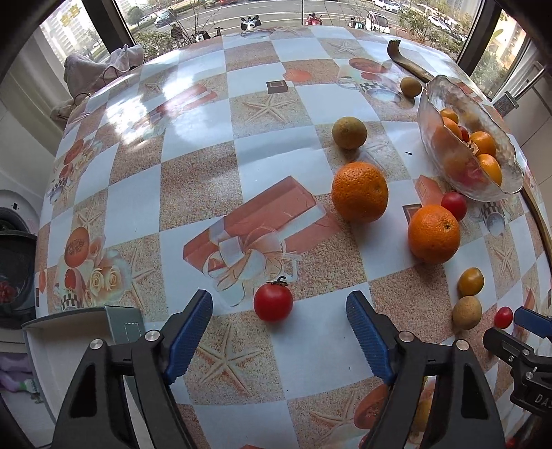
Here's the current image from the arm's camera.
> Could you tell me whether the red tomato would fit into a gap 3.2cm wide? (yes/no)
Yes
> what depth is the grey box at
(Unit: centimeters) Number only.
9.8
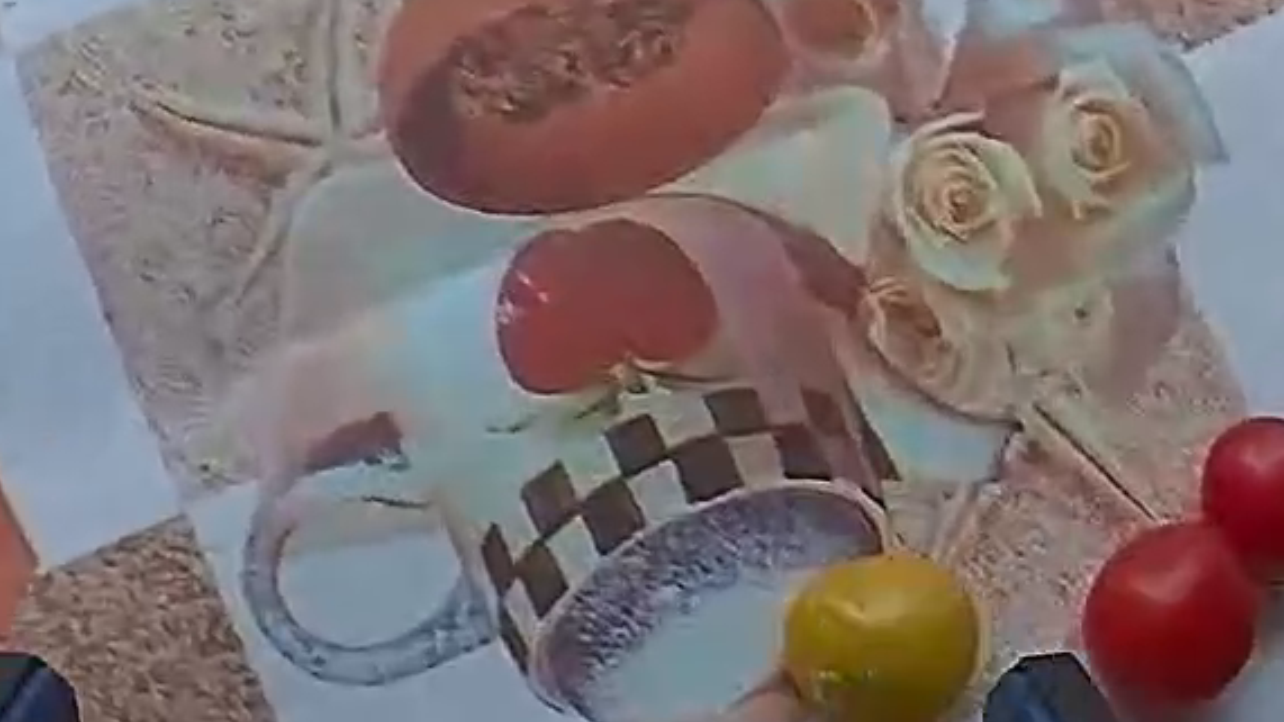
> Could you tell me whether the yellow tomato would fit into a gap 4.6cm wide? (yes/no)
Yes
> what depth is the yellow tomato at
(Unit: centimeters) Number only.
14.2
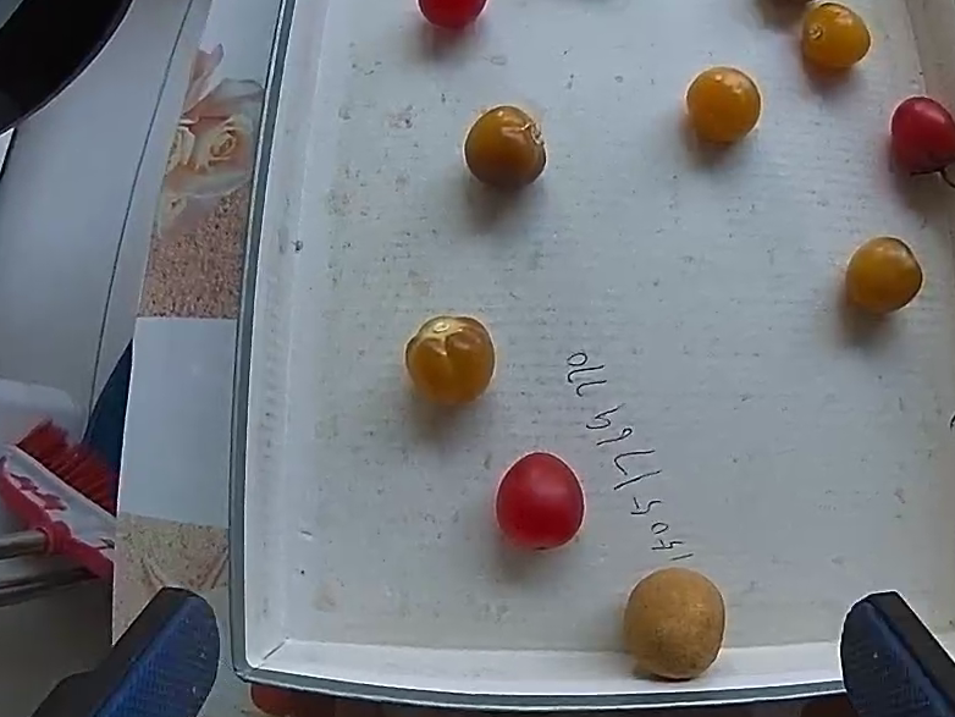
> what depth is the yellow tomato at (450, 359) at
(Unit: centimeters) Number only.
18.6
